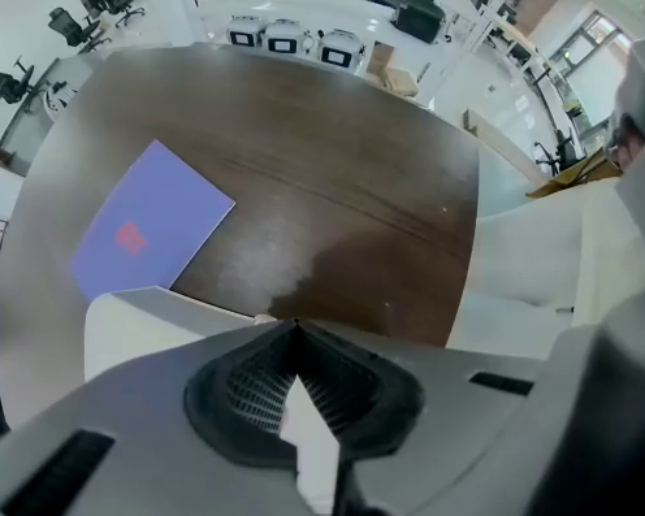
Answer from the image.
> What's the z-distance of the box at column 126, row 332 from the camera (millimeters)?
97 millimeters
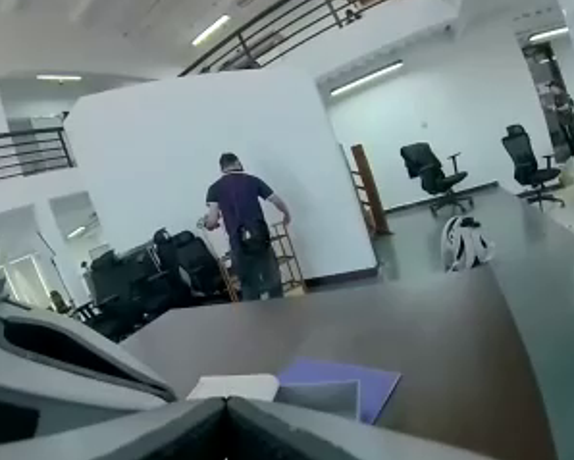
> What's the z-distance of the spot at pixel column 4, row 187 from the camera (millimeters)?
3179 millimeters
